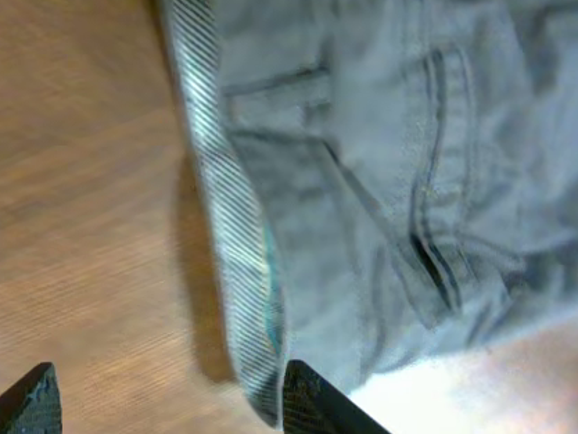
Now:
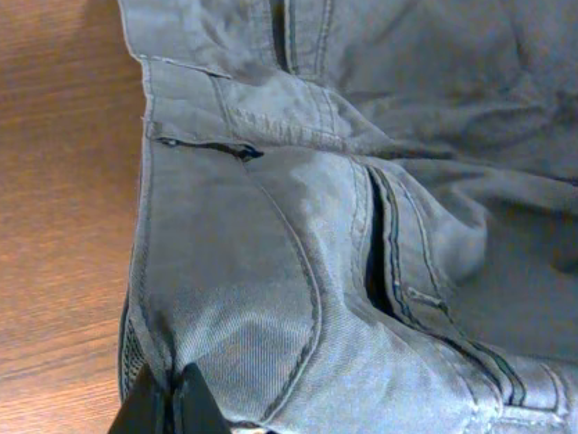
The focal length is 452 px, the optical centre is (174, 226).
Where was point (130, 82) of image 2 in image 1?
out of view
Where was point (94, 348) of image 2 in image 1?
out of view
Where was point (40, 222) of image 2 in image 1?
out of view
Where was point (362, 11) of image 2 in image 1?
out of view
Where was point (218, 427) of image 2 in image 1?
on the gripper
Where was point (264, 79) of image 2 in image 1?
out of view
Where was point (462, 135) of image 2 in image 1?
out of view
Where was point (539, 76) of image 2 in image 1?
out of view
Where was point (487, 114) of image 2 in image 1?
out of view
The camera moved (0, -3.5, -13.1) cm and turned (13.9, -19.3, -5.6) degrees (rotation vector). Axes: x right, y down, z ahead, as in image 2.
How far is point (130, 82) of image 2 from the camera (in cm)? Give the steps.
Match in image 1: out of view, so can't triangulate
Depth by eye ≈ 30.1 cm
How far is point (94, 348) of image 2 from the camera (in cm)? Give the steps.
Match in image 1: out of view, so can't triangulate
Depth by eye ≈ 29.7 cm
